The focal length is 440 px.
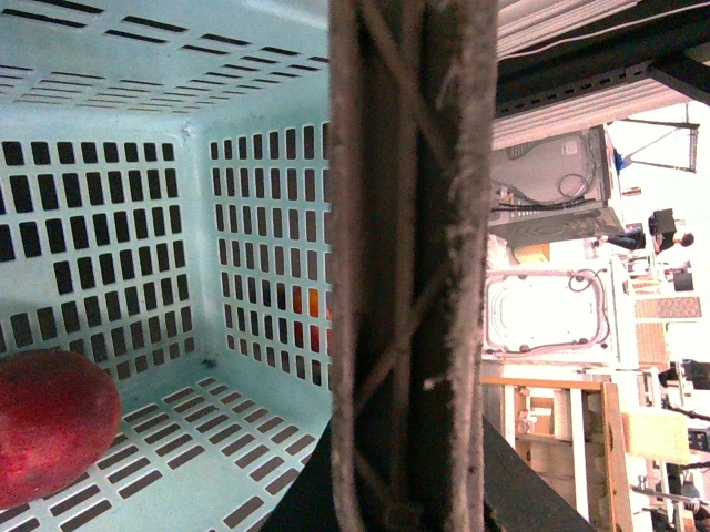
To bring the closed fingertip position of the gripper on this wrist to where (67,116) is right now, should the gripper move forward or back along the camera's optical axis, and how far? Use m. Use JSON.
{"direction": "forward", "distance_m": 0.158}

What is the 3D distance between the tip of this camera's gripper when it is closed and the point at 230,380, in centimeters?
28.0

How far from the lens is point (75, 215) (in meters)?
0.276

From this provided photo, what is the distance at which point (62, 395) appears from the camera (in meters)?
0.219

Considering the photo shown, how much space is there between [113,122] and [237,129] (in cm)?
7.8

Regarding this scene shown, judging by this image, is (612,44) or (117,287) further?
(612,44)

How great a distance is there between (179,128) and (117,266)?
106 mm

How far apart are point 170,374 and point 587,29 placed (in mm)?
713

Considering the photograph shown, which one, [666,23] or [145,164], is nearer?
[145,164]

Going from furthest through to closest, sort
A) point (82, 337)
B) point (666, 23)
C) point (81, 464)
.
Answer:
1. point (666, 23)
2. point (82, 337)
3. point (81, 464)

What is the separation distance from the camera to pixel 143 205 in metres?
0.309

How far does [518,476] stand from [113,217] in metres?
0.304

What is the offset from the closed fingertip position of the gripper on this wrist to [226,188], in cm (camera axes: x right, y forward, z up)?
(-10.2, 21.4, 7.7)

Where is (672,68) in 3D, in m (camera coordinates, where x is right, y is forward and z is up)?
(0.451, 0.622, 0.288)

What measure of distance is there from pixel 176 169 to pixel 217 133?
43mm

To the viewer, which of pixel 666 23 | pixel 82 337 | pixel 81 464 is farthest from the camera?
pixel 666 23

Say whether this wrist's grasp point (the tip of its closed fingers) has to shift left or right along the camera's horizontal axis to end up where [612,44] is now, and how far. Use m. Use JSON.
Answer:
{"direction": "right", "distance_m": 0.368}

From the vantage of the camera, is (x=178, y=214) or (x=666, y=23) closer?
(x=178, y=214)

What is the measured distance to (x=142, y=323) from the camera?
32.1 cm

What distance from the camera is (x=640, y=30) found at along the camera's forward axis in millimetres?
618

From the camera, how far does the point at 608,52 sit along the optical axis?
2.115 ft

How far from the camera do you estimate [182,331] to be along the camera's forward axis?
0.348 m

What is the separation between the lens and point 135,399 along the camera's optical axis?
1.044 ft

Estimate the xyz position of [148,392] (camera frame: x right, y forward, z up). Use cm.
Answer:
(-15.3, 32.6, -9.0)

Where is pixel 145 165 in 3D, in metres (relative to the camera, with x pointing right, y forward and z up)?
(-0.145, 0.306, 0.073)

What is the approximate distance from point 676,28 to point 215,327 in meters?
0.708

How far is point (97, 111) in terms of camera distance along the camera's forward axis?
0.878 ft
